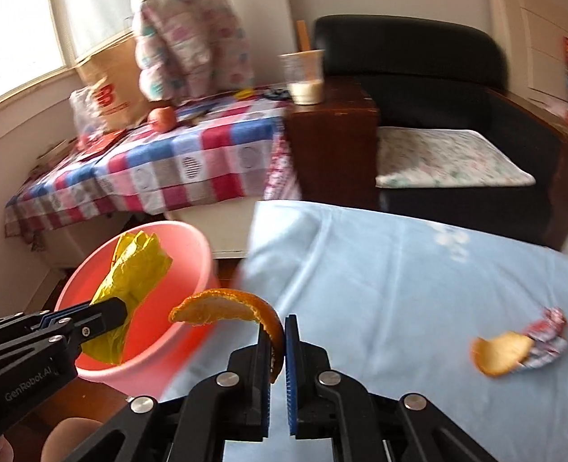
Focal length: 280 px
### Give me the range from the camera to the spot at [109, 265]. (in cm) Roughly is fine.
34 cm.

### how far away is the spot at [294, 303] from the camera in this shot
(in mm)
262 mm.

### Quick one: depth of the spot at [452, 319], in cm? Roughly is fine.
22 cm.

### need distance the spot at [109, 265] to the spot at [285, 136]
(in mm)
421 mm.

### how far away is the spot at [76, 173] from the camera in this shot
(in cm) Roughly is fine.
68 cm.

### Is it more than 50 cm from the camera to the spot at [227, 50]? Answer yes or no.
Yes.

